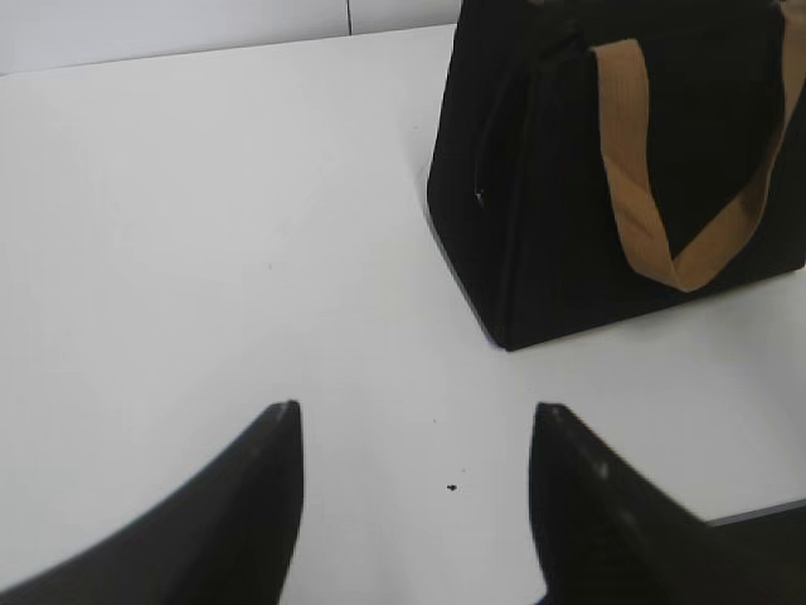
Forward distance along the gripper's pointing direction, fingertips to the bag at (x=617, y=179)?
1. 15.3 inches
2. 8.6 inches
2
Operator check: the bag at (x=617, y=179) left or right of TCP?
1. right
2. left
1
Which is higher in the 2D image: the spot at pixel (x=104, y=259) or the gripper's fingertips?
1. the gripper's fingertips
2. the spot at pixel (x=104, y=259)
2
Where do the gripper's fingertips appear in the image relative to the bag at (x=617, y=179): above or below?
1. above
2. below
2
